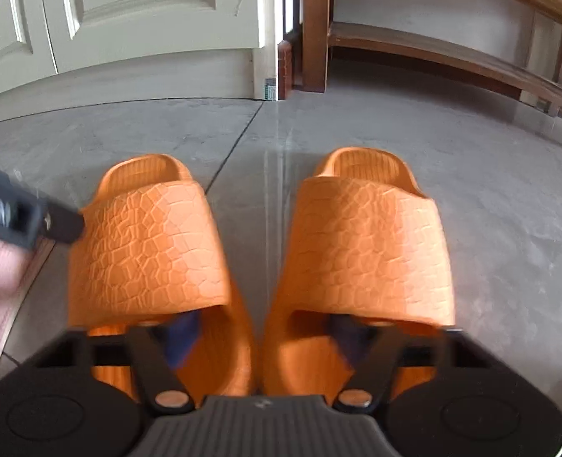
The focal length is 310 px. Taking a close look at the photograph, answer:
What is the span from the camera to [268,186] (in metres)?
0.284

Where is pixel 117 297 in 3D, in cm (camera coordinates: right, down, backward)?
(-6.9, 2.9, -11.7)

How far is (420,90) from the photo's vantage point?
47.2cm

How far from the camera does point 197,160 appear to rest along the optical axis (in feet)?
1.037

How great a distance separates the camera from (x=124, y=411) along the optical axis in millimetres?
49

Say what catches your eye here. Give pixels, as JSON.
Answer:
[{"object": "wooden shoe rack", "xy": [458, 49]}]

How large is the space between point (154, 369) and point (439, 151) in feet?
1.181

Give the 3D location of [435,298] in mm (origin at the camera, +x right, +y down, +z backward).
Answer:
(71, 32, -128)

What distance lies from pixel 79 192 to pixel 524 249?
0.442 m

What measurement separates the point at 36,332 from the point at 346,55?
665 millimetres

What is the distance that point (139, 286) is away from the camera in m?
0.120

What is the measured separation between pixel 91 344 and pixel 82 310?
0.204 ft

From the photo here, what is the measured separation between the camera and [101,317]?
0.114 meters

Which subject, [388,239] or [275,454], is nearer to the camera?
[275,454]

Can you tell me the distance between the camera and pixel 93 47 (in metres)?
0.374

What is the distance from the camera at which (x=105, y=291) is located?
0.118m

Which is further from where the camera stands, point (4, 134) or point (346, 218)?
point (4, 134)

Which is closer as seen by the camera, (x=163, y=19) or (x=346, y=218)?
(x=346, y=218)
